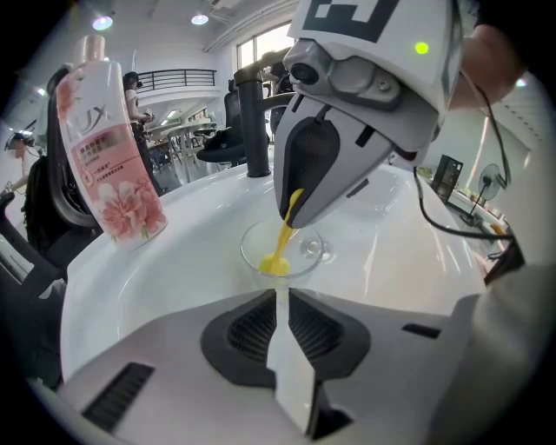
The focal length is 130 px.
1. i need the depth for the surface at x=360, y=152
2.5 in
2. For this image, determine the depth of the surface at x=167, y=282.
3.2 in
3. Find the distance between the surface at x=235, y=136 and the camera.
36.7 in
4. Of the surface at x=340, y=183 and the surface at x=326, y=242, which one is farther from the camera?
the surface at x=326, y=242
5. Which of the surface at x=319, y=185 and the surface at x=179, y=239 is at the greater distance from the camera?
the surface at x=179, y=239
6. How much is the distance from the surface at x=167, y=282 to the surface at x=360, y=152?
6.6 in
